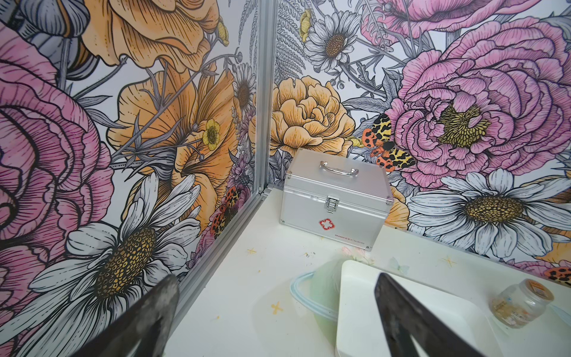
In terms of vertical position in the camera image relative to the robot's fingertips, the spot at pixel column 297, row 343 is further down.
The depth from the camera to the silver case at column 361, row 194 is 0.458m.
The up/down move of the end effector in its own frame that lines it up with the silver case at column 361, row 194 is 0.159m down.
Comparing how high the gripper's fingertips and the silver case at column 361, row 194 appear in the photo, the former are lower.
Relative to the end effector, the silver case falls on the right.
